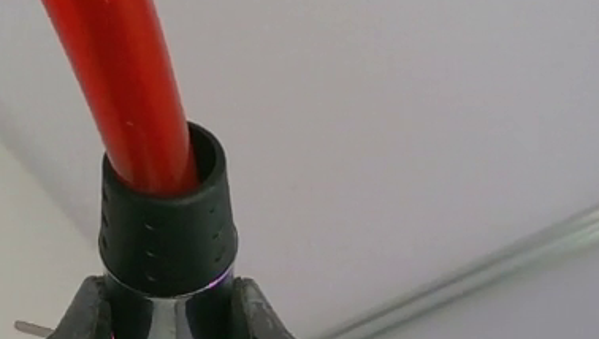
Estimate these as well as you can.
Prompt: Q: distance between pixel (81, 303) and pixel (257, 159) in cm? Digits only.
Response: 62.9

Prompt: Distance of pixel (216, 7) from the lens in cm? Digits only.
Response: 65.9

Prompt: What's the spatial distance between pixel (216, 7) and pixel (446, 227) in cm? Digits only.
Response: 38.2

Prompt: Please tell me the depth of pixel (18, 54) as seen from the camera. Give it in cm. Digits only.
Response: 63.7

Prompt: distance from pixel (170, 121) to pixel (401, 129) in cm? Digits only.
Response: 68.0

